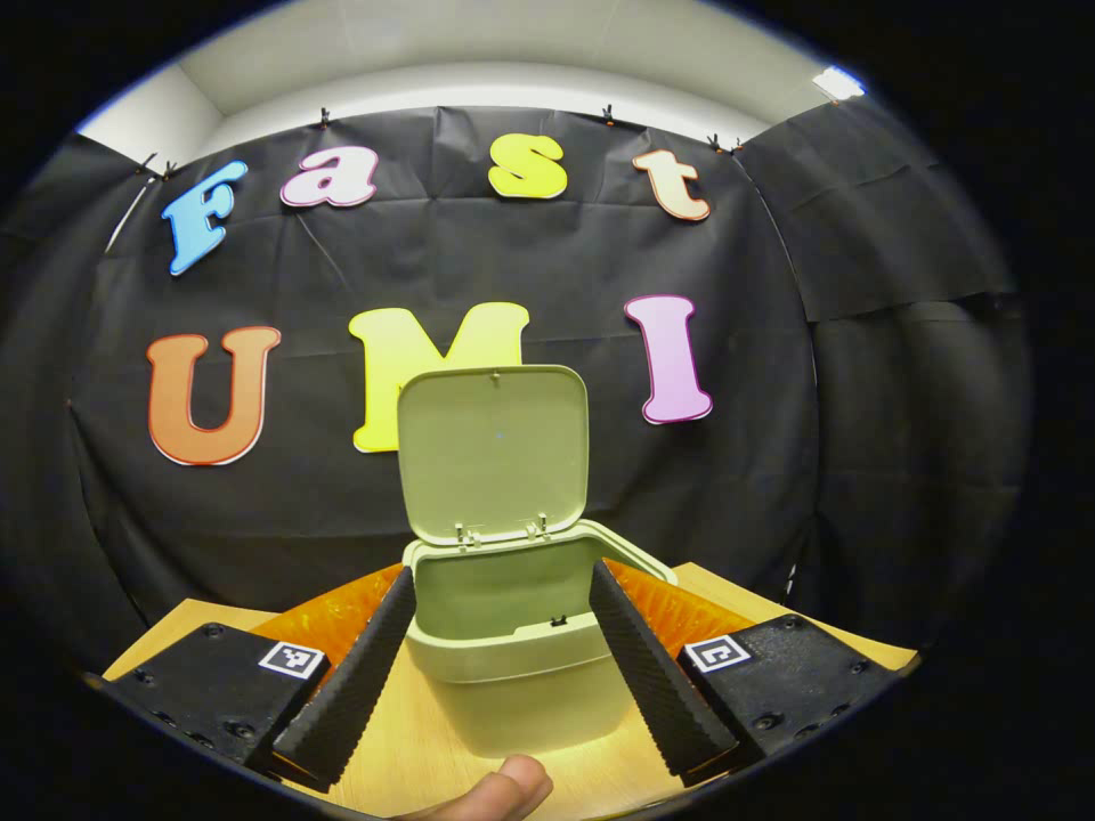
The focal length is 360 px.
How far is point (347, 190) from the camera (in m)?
0.580
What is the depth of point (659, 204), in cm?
68.3
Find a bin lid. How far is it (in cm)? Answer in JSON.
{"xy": [492, 420], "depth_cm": 33.0}
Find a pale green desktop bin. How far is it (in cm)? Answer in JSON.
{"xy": [507, 549], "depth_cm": 32.5}
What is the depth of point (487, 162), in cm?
65.3
